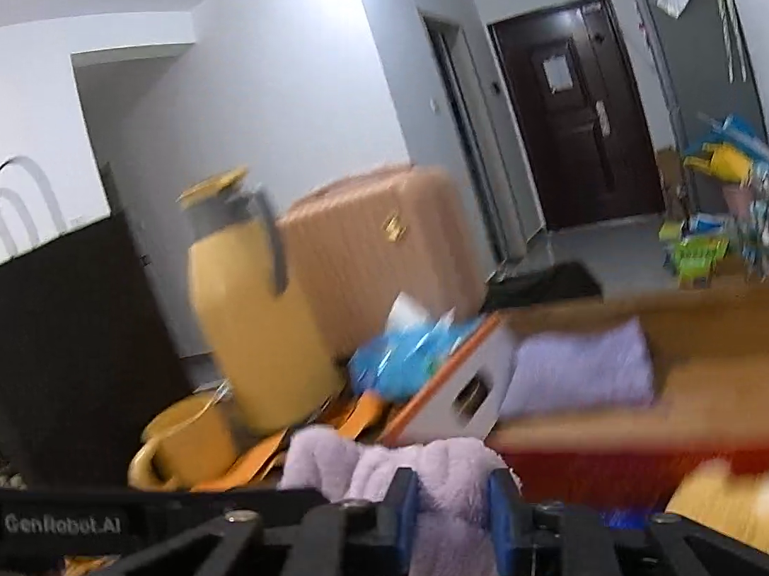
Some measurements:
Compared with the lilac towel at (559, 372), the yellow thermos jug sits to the left in the photo.
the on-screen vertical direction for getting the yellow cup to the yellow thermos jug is up
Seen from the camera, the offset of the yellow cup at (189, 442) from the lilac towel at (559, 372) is 38.1 cm left, 7.9 cm down and 4.8 cm forward.
